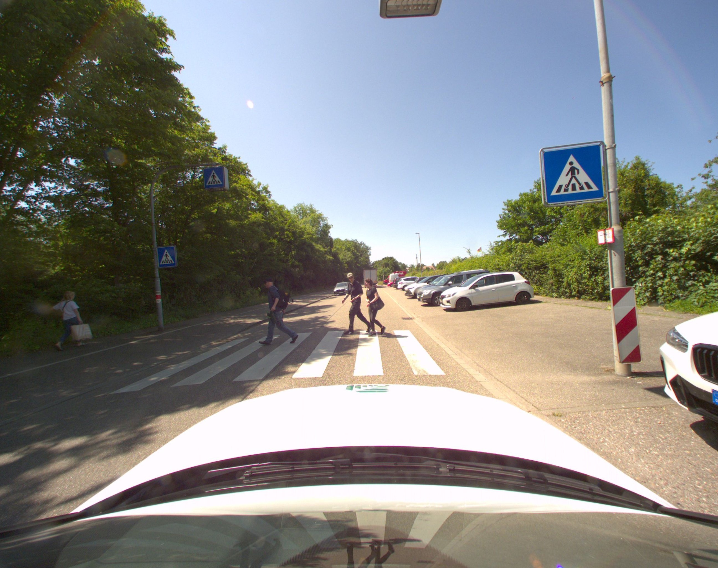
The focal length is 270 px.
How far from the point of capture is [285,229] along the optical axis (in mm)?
32378

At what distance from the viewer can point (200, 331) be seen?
990 centimetres

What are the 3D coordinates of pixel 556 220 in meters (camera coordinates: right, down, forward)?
(15.55, -4.96, 21.69)

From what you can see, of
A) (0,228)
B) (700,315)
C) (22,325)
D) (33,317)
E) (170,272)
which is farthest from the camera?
(170,272)

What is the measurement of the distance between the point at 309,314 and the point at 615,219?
15524mm

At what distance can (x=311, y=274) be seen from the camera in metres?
41.5

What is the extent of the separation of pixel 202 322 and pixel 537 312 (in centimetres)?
1328

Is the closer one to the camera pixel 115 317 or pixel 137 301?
pixel 115 317

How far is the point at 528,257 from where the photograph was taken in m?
14.1

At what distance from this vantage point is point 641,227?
867 cm

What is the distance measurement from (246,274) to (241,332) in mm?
17116

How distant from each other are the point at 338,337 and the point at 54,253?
19045mm

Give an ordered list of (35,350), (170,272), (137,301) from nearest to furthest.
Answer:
(35,350) < (137,301) < (170,272)

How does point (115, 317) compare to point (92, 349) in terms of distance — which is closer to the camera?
point (92, 349)

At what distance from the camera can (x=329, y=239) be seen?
72564 mm

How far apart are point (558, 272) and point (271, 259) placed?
24.5 m

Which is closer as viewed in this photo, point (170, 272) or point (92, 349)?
point (92, 349)

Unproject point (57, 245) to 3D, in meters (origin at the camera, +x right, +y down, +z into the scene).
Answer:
(-16.90, -2.00, 14.79)

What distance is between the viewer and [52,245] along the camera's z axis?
55.0 feet

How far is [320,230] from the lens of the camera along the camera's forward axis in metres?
62.3

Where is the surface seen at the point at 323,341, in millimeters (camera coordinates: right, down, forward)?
(-1075, 1519, 7033)

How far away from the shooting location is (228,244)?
2156 centimetres

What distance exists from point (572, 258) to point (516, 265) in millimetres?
3871
